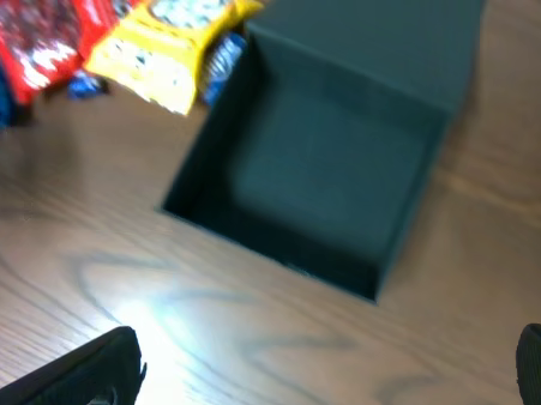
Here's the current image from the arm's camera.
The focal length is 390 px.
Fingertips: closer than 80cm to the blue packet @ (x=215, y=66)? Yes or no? Yes.
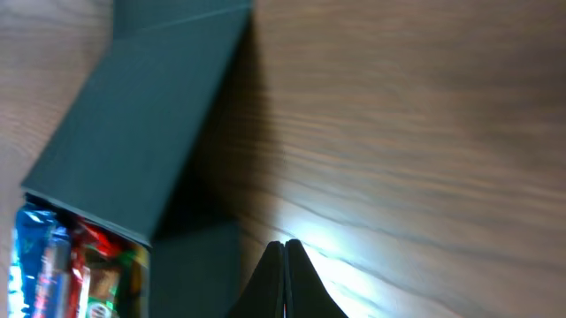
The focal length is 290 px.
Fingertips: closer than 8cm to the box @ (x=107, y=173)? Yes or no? No.
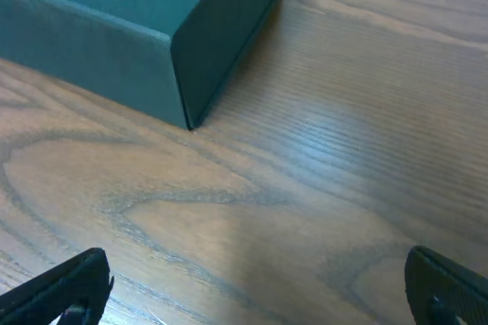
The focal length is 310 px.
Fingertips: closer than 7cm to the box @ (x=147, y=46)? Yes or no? No.
